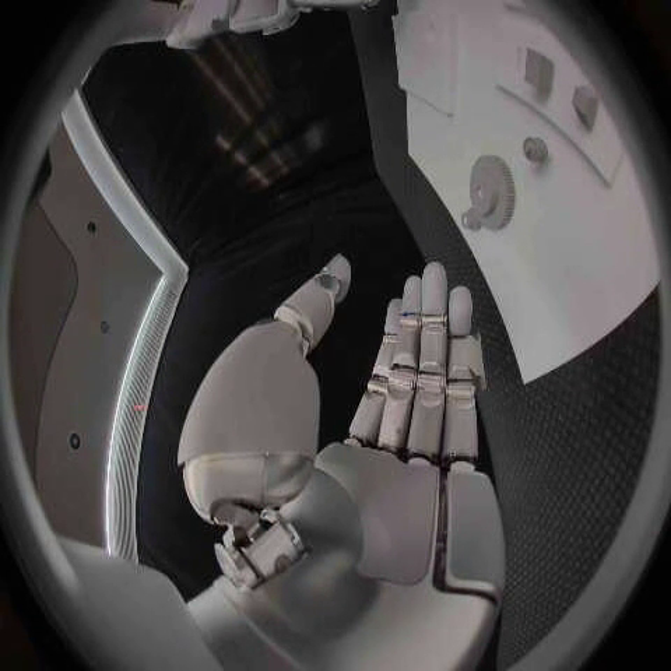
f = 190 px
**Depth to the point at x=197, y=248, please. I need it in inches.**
63.3 inches

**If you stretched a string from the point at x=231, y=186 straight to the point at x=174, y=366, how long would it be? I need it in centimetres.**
125.1 centimetres

